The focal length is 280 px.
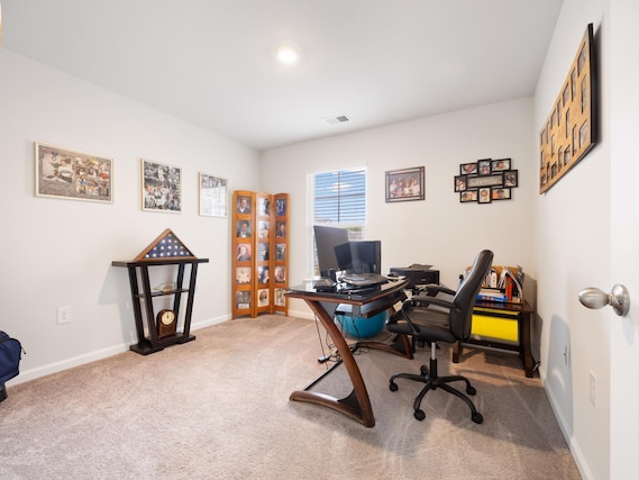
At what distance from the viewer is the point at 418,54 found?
2283 mm

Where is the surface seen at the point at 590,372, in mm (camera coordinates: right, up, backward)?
(1304, -637, -1303)

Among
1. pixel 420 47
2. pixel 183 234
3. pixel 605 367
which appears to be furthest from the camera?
pixel 183 234

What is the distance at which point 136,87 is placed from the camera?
2.88 m

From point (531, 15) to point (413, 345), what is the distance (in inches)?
111

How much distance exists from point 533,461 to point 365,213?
9.62 feet

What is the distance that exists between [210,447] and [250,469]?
308 millimetres

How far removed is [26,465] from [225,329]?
223cm

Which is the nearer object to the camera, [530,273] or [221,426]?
[221,426]

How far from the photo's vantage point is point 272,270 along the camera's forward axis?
4.49 metres

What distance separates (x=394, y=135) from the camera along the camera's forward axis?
3.64 m

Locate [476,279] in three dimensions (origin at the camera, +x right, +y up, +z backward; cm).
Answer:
(102, -25, -177)

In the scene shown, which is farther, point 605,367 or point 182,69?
point 182,69

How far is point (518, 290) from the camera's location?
2520 mm

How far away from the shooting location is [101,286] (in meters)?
2.89

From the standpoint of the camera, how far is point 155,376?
8.04ft

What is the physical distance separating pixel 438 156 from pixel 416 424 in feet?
9.29

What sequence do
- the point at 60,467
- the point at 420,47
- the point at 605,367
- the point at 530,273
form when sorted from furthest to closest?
the point at 530,273
the point at 420,47
the point at 60,467
the point at 605,367

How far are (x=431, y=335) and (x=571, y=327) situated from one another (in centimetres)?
78

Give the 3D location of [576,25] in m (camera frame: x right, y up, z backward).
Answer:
(1.44, 1.20, -1.52)

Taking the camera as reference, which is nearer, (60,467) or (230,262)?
(60,467)

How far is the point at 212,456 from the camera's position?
5.00ft

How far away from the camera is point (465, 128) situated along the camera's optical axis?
10.5 ft
